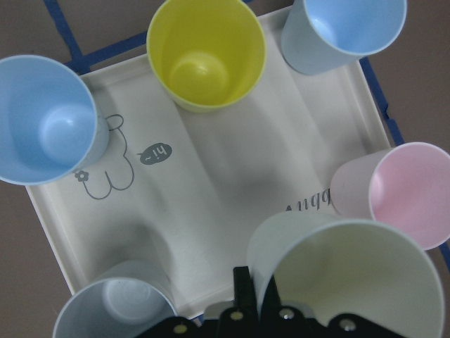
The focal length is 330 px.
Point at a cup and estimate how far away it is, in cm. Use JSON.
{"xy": [314, 39], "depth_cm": 22.3}
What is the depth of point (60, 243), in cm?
26.8
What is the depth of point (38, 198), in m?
0.27
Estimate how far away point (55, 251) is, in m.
0.26
